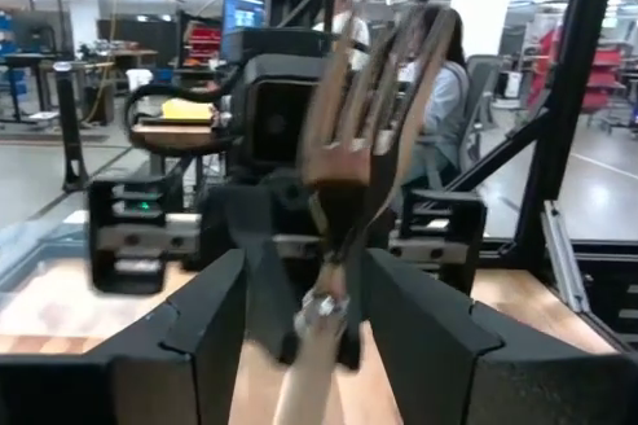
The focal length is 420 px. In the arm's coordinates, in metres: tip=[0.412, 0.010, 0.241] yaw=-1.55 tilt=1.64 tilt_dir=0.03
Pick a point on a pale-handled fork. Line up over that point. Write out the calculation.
Pale-handled fork: pixel (356, 140)
Where the gripper would land: (306, 348)
Gap right in the image ~ 0.012 m
Gap up in the image ~ 0.016 m
Image right, in the arm's axes = (cos(yaw), sin(yaw)) = (cos(-1.55), sin(-1.55)) = (0.021, -1.000)
Image up, in the arm's axes = (-sin(yaw), cos(yaw)) = (1.000, 0.021)
Move = gap right * image right + gap up * image up = 0.012 * (0.021, -1.000) + 0.016 * (1.000, 0.021) = (0.016, -0.012) m
Goal = tip + move = (0.412, 0.010) + (0.016, -0.012) = (0.428, -0.002) m
Length of the move = sqrt(0.016**2 + (-0.012)**2) = 0.02000 m
Lined up before moving (within 0.02 m)? 0.02000 >= 0.02, so no
